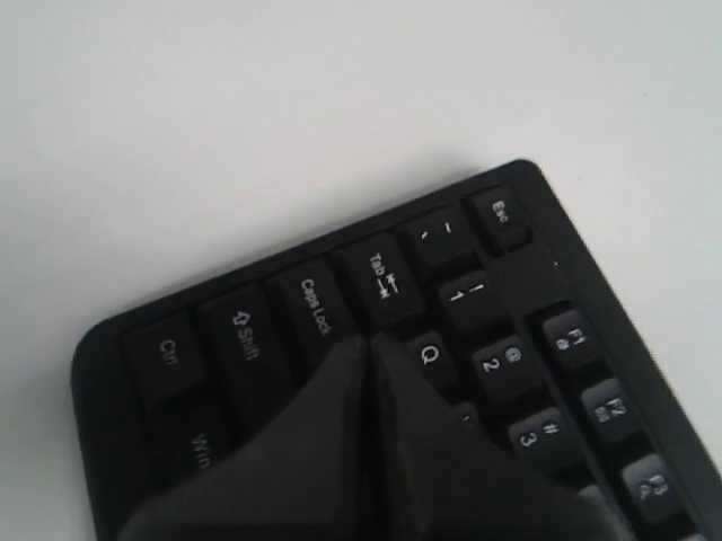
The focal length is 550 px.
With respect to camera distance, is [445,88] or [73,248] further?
[445,88]

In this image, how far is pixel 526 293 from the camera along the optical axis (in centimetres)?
15.0

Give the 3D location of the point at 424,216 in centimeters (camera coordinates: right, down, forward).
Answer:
(1.8, -0.9, 15.6)

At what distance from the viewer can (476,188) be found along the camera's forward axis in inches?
6.37

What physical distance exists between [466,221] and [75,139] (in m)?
0.12

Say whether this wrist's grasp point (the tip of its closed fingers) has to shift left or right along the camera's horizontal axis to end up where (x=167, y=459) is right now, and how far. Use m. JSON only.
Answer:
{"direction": "left", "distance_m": 0.047}

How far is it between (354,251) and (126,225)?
0.07 meters

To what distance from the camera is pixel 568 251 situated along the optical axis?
0.16 m

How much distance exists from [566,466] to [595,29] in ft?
0.53

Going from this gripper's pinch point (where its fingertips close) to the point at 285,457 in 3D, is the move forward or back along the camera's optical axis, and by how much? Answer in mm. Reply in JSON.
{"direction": "back", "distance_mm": 51}

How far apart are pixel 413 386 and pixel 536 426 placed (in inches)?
2.41

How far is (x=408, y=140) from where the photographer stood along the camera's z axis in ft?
0.62

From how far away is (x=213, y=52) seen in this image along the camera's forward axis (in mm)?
194

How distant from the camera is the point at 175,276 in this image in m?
0.16

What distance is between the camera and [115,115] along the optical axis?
0.596 feet

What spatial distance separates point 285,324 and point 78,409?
0.06 metres

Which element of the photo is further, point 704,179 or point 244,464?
point 704,179

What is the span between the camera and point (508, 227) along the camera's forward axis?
0.15 m

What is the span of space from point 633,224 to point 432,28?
0.326 feet

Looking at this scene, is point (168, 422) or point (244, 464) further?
point (168, 422)

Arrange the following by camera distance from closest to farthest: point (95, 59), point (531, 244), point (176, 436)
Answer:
point (176, 436) → point (531, 244) → point (95, 59)

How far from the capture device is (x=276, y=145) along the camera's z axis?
18.3cm

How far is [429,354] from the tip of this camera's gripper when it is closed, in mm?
28

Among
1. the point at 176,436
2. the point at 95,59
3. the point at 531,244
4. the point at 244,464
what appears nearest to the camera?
the point at 244,464

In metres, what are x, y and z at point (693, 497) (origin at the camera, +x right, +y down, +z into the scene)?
(0.080, 0.060, 0.135)

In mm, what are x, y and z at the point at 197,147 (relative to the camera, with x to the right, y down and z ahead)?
(-53, -32, 180)

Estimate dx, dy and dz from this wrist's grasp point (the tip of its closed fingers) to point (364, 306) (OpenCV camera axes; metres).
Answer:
(0.000, -0.018, 0.025)
